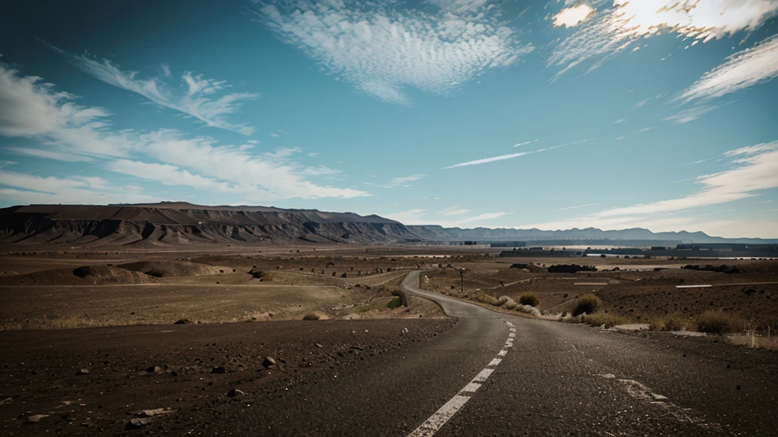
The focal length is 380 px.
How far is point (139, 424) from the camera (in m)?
5.176
